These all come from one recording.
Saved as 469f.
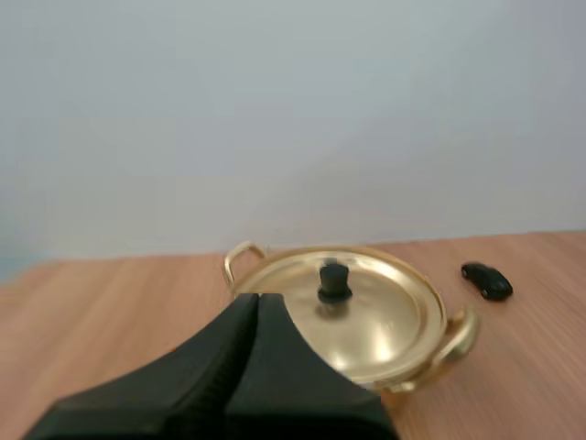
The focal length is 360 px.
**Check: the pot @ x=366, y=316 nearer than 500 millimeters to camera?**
Yes

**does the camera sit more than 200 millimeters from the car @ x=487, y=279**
Yes

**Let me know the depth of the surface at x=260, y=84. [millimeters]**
424 millimeters

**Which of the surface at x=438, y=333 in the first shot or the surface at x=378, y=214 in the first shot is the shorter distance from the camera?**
The surface at x=438, y=333 in the first shot

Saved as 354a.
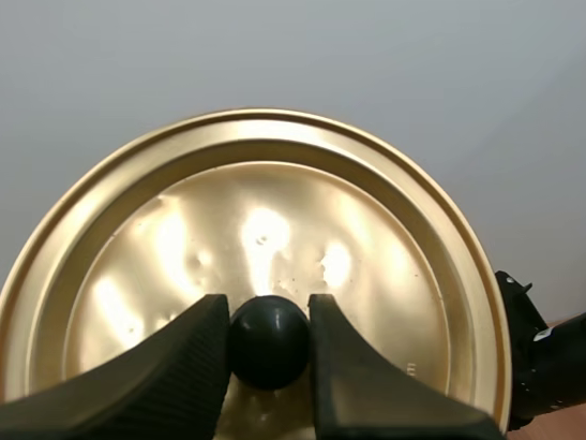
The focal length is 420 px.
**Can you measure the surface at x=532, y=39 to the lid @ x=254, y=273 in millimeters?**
431 millimeters

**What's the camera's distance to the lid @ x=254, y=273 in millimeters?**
148 millimeters

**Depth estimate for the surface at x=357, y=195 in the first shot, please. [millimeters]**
492 millimeters

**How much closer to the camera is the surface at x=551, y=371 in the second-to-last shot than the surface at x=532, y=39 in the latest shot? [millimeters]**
114 millimeters

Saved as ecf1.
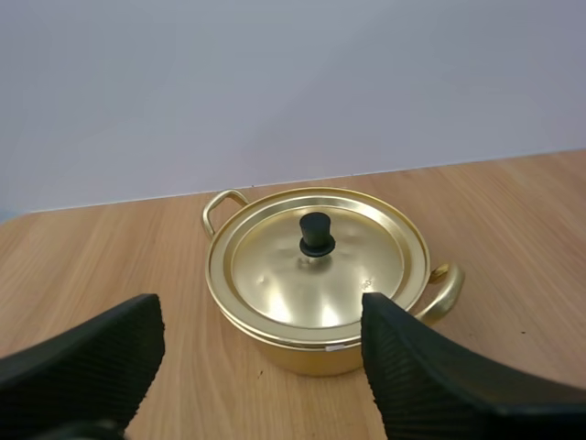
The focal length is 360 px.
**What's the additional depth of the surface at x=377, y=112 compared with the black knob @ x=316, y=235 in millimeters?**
189 millimeters

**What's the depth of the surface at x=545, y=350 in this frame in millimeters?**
276 millimeters

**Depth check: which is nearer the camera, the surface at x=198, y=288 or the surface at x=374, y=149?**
The surface at x=198, y=288

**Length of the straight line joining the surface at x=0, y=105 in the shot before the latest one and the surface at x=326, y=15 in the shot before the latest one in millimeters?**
288 millimeters

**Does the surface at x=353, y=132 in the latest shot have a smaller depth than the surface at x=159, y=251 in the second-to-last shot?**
No

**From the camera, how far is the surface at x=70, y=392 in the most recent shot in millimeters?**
75 millimeters

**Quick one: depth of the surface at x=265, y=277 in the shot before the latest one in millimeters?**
148 millimeters

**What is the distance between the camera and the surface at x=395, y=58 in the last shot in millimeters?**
409 millimeters

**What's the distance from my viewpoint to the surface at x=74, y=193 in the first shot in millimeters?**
466 millimeters

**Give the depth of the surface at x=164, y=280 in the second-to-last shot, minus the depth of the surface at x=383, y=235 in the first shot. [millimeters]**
-374 millimeters

